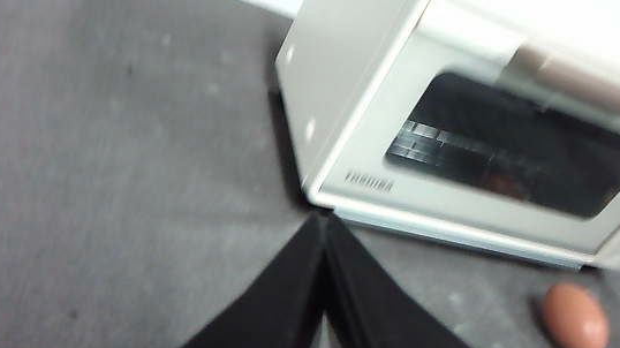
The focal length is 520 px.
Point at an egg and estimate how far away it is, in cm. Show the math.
Location: (575, 320)
Opposite edges: (554, 341), (596, 300)
Span in pixels = sqrt((596 - 554)**2 + (341 - 300)**2) = 59 px
Actual span ~ 5.0 cm
Depth = focal length * actual span / span in pixels = 520 * 5.0 / 59 = 44.1 cm
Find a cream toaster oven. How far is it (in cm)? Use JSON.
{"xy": [416, 156], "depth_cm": 39.1}
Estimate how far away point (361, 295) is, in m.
0.082
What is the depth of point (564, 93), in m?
0.374
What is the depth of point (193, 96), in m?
0.490
